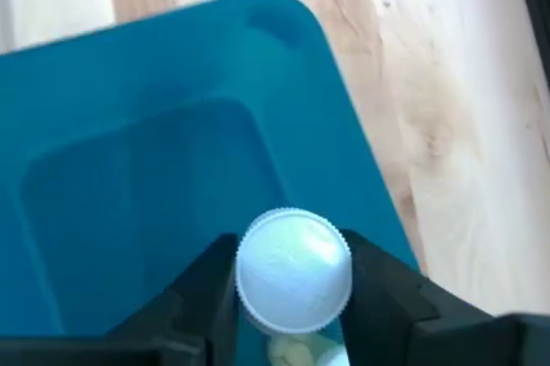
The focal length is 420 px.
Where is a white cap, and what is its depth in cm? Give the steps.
Position in the image: (292, 253)
Opposite edges: (293, 208), (293, 333)
Apparent span = 333 - 208 = 125 px
Real span ≈ 2.6 cm
Depth = focal length * real span / apparent span = 420 * 2.6 / 125 = 8.7 cm
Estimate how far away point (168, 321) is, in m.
0.062
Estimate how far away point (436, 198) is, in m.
0.215
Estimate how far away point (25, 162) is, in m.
0.171
